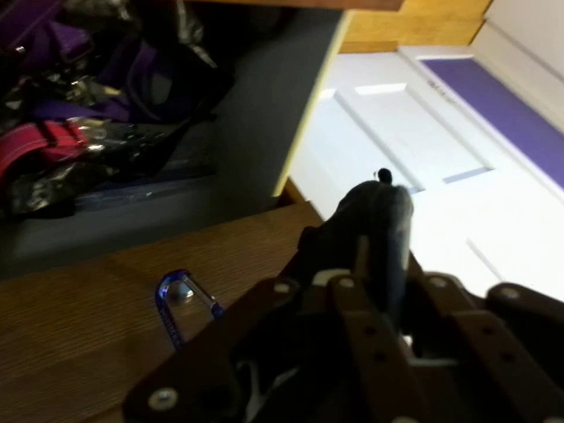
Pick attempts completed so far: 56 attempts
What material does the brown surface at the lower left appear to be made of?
Wood

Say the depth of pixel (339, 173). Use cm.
approximately 127 centimetres

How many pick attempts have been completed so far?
So far, 56 attempts have been completed.

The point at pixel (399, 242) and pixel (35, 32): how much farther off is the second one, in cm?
approximately 22 centimetres

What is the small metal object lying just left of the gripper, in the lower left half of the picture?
A blue carabiner

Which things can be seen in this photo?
There is a blue carabiner, a dark gripper, a compartment holding purple and pink straps, and a white panelled door.

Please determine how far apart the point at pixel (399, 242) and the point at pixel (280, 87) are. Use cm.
approximately 32 centimetres

